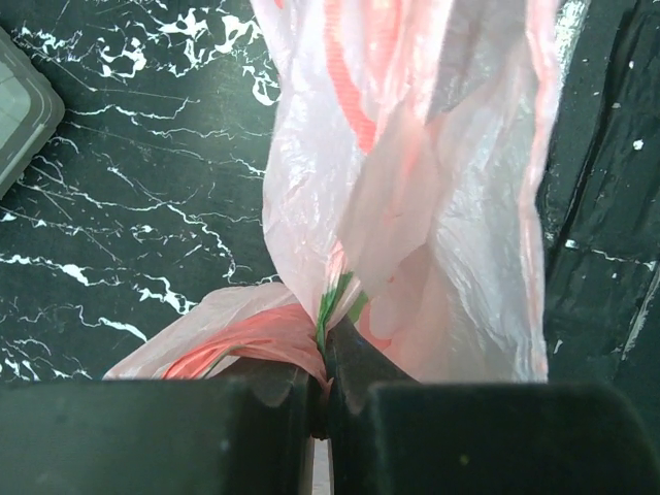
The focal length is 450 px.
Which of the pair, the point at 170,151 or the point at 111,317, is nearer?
the point at 170,151

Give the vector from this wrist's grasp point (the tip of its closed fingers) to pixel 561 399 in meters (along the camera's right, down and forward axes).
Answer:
(0.021, -0.008, -0.116)

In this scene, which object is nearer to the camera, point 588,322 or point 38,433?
point 38,433

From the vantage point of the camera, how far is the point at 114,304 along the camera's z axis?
0.388 meters

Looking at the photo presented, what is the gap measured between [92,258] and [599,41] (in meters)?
0.424

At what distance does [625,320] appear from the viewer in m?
0.315

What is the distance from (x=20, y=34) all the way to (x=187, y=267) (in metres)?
0.240

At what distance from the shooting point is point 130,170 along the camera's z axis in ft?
1.205

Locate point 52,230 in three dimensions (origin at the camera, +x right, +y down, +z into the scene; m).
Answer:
(-0.246, -0.015, 0.389)

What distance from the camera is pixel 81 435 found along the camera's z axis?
0.031 meters

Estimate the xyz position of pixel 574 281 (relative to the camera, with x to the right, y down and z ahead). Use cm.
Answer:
(17.6, 2.4, 32.0)

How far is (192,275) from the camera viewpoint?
1.217 feet

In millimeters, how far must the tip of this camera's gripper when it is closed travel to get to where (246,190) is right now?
221

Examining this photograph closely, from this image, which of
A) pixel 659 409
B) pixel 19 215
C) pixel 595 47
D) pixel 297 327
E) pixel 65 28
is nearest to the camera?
pixel 297 327

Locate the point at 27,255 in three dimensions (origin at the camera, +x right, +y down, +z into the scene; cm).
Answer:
(-27.4, 0.7, 39.7)

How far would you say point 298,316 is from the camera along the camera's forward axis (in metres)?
0.122

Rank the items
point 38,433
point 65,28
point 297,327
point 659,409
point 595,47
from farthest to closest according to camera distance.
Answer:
point 65,28, point 659,409, point 595,47, point 297,327, point 38,433

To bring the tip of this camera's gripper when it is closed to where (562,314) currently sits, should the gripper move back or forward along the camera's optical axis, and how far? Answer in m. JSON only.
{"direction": "forward", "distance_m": 0.176}

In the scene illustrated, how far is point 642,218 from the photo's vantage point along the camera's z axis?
0.305m

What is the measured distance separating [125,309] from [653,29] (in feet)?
1.467

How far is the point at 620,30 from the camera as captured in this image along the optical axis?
0.293 meters

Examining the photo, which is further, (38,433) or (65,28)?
(65,28)

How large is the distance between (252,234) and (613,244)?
0.265 metres

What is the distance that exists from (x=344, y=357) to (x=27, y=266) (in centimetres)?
41.5

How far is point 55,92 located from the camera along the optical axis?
35.9 cm

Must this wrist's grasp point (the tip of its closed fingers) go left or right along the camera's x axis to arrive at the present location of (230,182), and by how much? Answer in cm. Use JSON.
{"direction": "left", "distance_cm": 7.5}

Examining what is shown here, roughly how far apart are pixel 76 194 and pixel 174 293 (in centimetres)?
12.1
